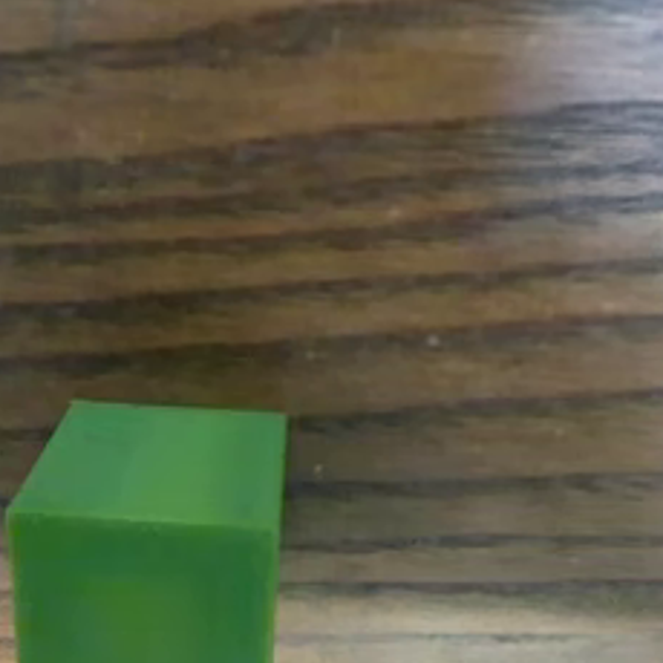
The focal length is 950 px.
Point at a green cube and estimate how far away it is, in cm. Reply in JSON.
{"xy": [142, 523], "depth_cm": 8.8}
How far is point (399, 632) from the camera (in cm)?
12.3
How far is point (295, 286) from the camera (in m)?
0.106
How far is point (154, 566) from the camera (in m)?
0.089
